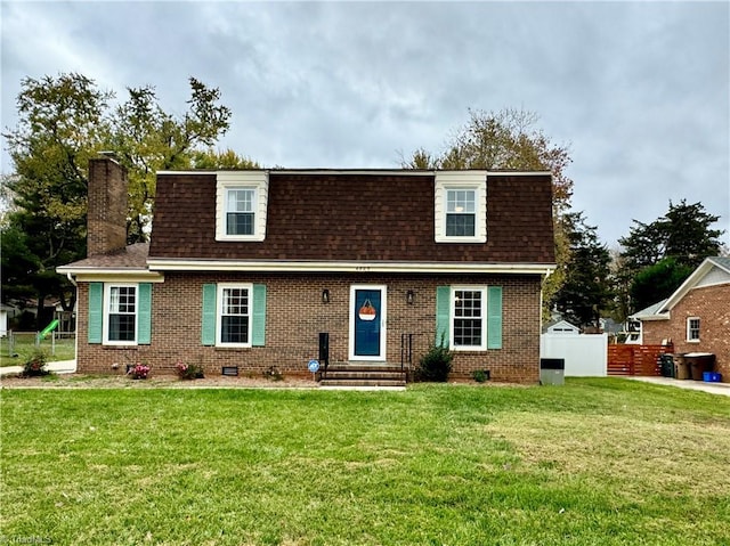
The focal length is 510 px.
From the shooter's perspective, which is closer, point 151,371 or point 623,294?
point 151,371

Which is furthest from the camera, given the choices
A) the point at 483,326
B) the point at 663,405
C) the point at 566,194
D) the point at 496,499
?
the point at 566,194

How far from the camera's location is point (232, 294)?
13664mm

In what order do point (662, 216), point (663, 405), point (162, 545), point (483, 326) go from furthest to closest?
point (662, 216)
point (483, 326)
point (663, 405)
point (162, 545)

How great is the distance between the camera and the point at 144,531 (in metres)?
3.89

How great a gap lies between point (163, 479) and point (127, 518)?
914 millimetres

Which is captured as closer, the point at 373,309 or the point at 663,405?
the point at 663,405

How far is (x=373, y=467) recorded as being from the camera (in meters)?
5.38

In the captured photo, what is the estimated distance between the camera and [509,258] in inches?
518

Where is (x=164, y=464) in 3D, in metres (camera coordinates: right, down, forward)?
(-2.14, 2.05, 5.47)

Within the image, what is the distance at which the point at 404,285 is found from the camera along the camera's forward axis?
13453 millimetres

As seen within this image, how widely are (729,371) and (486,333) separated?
33.5 feet

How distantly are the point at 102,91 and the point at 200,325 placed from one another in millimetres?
22894

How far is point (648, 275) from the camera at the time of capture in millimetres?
31984

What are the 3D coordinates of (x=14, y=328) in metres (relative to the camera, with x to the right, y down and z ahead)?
(-24.99, 3.98, 36.41)

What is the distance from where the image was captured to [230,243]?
13.6 m

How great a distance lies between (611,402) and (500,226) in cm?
528

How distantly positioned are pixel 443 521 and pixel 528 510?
816mm

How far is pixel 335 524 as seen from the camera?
4.01 m

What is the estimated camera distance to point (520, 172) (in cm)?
1418

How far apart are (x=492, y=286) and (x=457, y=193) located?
2709 millimetres

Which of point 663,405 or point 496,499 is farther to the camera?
point 663,405

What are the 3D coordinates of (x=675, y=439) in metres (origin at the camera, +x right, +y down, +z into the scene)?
(4.26, 2.28, 7.00)
